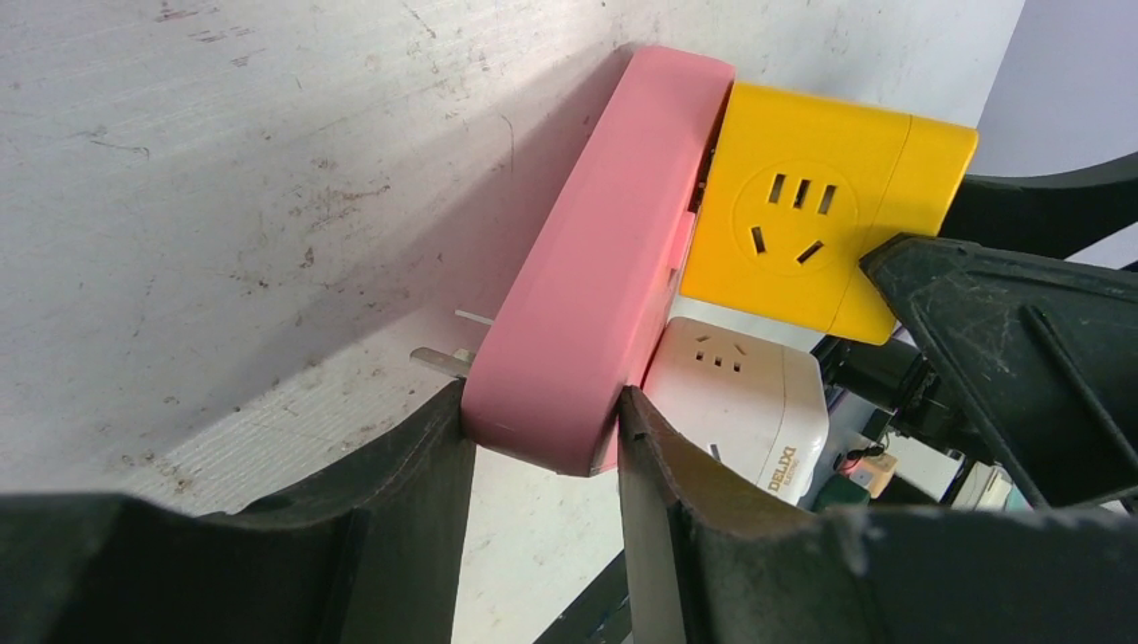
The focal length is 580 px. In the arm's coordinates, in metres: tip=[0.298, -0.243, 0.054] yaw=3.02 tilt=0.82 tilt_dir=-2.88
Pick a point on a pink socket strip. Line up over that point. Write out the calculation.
Pink socket strip: at (591, 282)
Going straight down, the gripper lands at: (439, 319)
Error right in the picture ≈ 0.009 m
Error up in the picture ≈ 0.031 m
Picture right, in the arm's axes = (cos(yaw), sin(yaw)) = (cos(3.02), sin(3.02)) = (-0.993, 0.121)
Picture up, in the arm's axes = (-sin(yaw), cos(yaw)) = (-0.121, -0.993)
Move = error right · picture right + error up · picture up = 0.009 · (-0.993, 0.121) + 0.031 · (-0.121, -0.993) = (-0.013, -0.030) m
Goal = tip + move = (0.298, -0.243) + (-0.013, -0.030) = (0.285, -0.273) m
Length of the move = √((-0.013)² + (-0.030)²) = 0.033 m
Lined up to begin with (within 0.02 m)? 0.033 ≥ 0.02, so no
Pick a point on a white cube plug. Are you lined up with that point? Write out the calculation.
White cube plug: at (736, 392)
Going straight down, the gripper lands at: (439, 319)
Error right in the picture ≈ 0.060 m
Error up in the picture ≈ -0.022 m
Picture right, in the arm's axes = (cos(yaw), sin(yaw)) = (cos(3.02), sin(3.02)) = (-0.993, 0.121)
Picture up, in the arm's axes = (-sin(yaw), cos(yaw)) = (-0.121, -0.993)
Move = error right · picture right + error up · picture up = 0.060 · (-0.993, 0.121) + (-0.022) · (-0.121, -0.993) = (-0.057, 0.029) m
Goal = tip + move = (0.298, -0.243) + (-0.057, 0.029) = (0.241, -0.214) m
Length of the move = √((-0.057)² + 0.029²) = 0.064 m
Lined up (within 0.02 m)? 0.064 ≥ 0.02, so no
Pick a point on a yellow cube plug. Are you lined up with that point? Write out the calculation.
Yellow cube plug: at (805, 215)
Going straight down, the gripper lands at: (439, 319)
Error right in the picture ≈ 0.065 m
Error up in the picture ≈ 0.038 m
Picture right, in the arm's axes = (cos(yaw), sin(yaw)) = (cos(3.02), sin(3.02)) = (-0.993, 0.121)
Picture up, in the arm's axes = (-sin(yaw), cos(yaw)) = (-0.121, -0.993)
Move = error right · picture right + error up · picture up = 0.065 · (-0.993, 0.121) + 0.038 · (-0.121, -0.993) = (-0.069, -0.030) m
Goal = tip + move = (0.298, -0.243) + (-0.069, -0.030) = (0.229, -0.273) m
Length of the move = √((-0.069)² + (-0.030)²) = 0.075 m
Lined up (within 0.02 m)? 0.075 ≥ 0.02, so no
